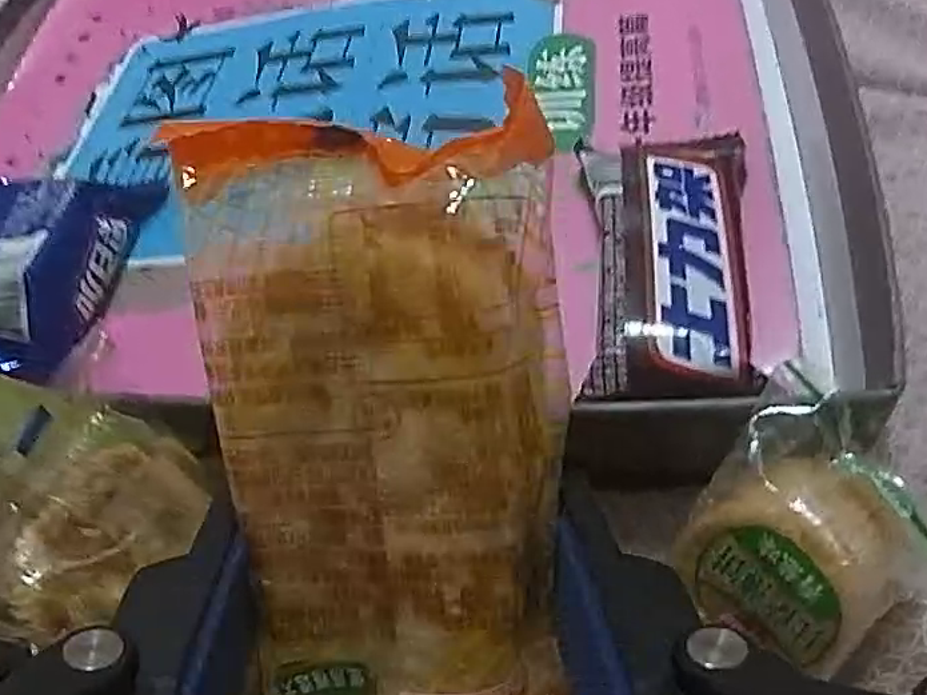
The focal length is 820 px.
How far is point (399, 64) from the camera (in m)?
0.25
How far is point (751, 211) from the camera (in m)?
0.18
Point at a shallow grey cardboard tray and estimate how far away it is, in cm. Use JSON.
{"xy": [620, 440], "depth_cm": 13.6}
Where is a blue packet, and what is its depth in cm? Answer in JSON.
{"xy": [20, 278], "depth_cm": 19.8}
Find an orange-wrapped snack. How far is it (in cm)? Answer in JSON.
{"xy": [376, 295], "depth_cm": 9.2}
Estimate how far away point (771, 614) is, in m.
0.10
